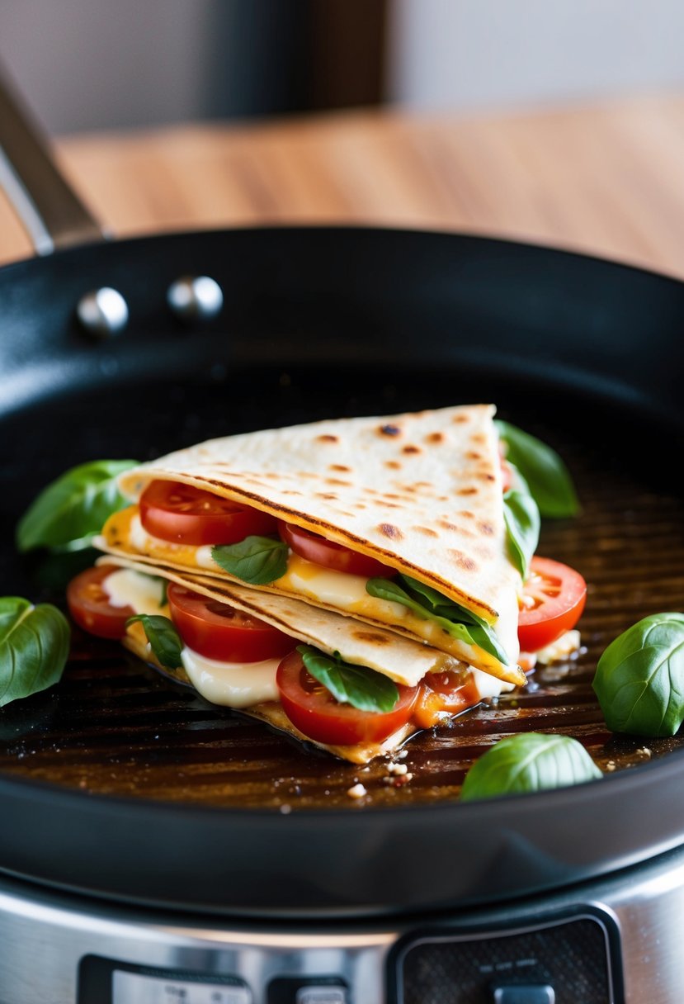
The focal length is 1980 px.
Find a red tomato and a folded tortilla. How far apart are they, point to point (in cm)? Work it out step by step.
Red tomato: pixel (333, 712), depth: about 61.1 cm
Folded tortilla: pixel (361, 510), depth: about 66.0 cm
Difference across the image: about 6.3 cm
Depth difference = 66.0 - 61.1 = 4.9 cm
Distance = sqrt(difference across the image^2 + depth difference^2) = sqrt(6.3^2 + 4.9^2) = 8.0 cm
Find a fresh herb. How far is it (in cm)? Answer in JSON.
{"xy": [438, 612], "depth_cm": 63.2}
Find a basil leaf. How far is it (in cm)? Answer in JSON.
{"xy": [529, 766], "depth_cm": 56.6}
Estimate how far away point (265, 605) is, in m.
0.647
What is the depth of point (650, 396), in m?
0.819
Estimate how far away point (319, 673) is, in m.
0.618
